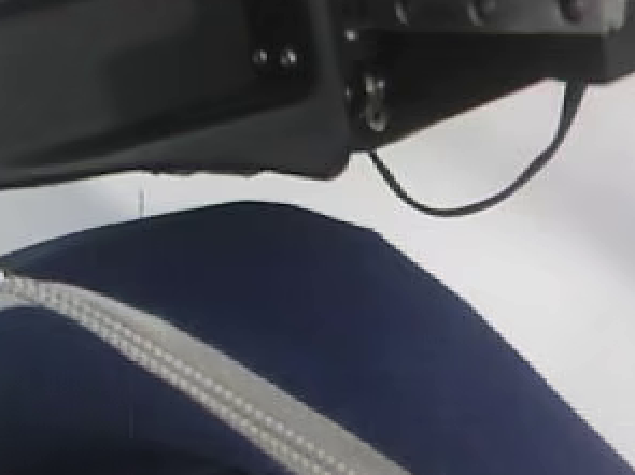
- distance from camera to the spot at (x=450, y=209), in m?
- 0.609 m
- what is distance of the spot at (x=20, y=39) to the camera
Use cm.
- 18.7 cm
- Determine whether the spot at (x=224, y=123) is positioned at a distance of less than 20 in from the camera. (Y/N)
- Y
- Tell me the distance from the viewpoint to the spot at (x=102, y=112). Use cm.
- 19.4 cm
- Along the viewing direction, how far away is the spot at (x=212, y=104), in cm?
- 19.7 cm
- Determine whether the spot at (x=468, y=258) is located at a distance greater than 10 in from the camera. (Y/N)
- Y
